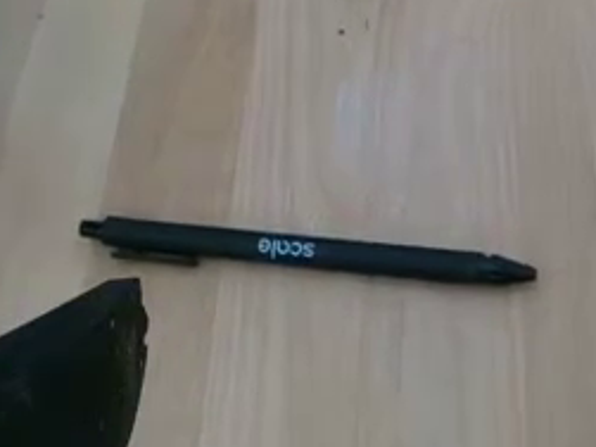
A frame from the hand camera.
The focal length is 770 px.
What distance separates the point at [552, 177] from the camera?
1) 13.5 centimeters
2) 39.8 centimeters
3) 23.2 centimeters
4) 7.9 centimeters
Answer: 3
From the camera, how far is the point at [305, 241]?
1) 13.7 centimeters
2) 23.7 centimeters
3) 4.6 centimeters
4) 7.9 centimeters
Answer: 2
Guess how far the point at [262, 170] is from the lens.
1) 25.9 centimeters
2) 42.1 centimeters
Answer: 1
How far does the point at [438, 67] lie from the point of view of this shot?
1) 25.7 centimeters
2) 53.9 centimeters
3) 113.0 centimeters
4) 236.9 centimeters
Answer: 1
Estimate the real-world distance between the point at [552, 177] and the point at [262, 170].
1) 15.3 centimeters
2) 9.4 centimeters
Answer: 2
